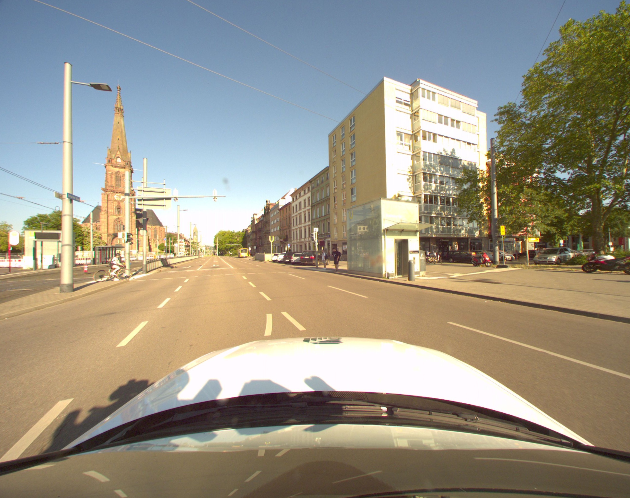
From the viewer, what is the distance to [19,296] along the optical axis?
9.55 m

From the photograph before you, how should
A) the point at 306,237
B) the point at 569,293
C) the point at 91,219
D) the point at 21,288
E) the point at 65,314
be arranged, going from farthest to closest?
the point at 306,237, the point at 91,219, the point at 21,288, the point at 569,293, the point at 65,314

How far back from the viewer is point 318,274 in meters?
15.6

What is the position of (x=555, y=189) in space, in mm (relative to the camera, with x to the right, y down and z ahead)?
(26857, -6490, 26836)

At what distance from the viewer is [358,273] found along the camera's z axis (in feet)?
47.1

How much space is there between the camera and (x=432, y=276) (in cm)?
1344

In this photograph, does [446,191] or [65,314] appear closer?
[65,314]

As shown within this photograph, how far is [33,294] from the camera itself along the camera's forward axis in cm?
1014

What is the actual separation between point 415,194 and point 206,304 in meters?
29.7

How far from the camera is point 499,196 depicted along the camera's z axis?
22278 mm

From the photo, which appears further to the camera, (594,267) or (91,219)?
(91,219)

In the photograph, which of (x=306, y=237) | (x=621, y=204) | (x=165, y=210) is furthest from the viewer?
(x=306, y=237)

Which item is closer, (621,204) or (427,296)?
(427,296)

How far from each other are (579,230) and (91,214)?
206 ft

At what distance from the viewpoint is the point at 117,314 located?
240 inches

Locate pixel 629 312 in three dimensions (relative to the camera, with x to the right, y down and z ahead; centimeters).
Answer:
(707, 145, 537)

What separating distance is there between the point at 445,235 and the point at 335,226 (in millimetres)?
17442

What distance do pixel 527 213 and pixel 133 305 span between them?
80.0ft

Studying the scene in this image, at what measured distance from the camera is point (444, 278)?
40.6 feet

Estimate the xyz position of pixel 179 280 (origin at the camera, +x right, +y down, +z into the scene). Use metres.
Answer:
(-7.93, 1.81, 13.41)

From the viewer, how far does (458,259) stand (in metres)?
27.9

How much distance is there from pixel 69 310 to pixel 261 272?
34.5ft

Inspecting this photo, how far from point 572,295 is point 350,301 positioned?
7.01m
